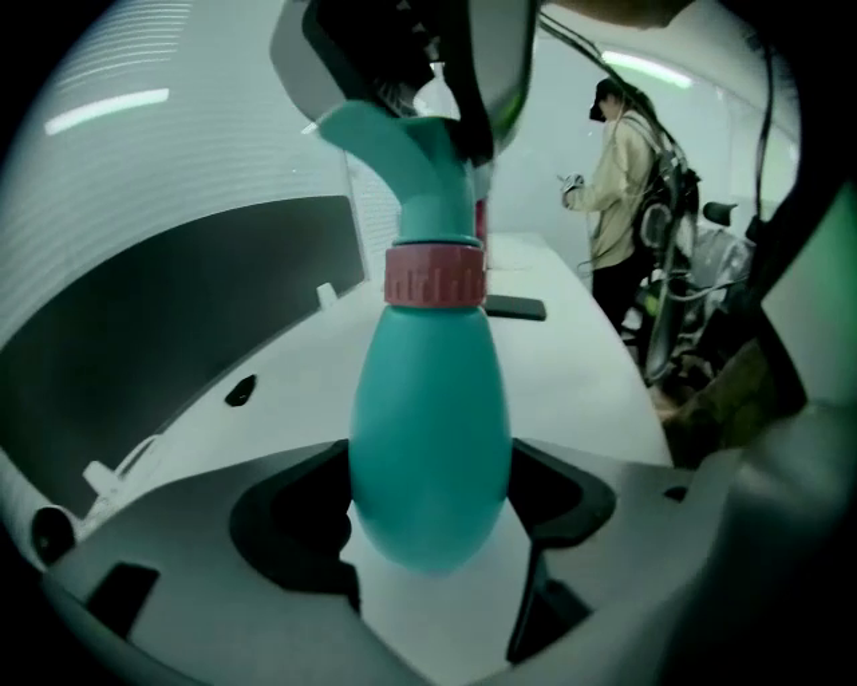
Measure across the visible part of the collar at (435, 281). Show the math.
Actual size ≈ 1.8 cm
Endpoints: (435, 243), (435, 307)
Apparent size = 307 − 243 = 64 px
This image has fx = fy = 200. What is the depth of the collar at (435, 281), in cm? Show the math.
Distance = focal length × actual size ÷ apparent size = 200 × 1.8 ÷ 64 = 5.6 cm
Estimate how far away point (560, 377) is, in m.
0.204
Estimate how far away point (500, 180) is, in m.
1.154
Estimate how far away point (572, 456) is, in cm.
5.3
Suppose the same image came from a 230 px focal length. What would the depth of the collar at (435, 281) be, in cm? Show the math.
Distance = focal length × actual size ÷ apparent size = 230 × 1.8 ÷ 64 = 6.5 cm
